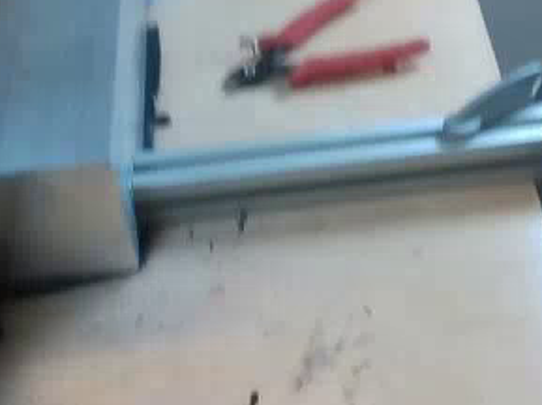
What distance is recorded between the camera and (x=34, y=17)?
68.4 centimetres

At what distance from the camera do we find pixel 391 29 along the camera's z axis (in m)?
0.771

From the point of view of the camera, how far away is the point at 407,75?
729 mm

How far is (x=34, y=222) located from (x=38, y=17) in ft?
0.489

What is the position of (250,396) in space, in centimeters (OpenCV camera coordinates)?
(-1.0, 9.5, 55.8)

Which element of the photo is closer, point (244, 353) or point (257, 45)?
point (244, 353)

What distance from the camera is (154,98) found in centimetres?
73.8

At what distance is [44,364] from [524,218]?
26.7cm

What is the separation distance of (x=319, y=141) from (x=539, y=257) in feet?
0.451

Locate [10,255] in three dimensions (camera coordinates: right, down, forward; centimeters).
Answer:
(-13.9, 2.8, 61.2)

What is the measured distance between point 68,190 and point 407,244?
184 mm

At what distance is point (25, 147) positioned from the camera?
591 mm

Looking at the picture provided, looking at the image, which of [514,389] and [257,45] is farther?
[257,45]

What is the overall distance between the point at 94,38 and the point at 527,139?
0.828 feet

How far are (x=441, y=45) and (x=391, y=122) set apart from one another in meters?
0.083

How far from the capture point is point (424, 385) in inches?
21.64

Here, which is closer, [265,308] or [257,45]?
[265,308]

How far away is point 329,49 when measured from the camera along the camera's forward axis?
29.98 inches

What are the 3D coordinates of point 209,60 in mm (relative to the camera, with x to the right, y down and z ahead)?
(-42, -95, 769)

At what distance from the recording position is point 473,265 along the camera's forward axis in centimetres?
60.3

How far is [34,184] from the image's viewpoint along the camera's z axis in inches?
22.88
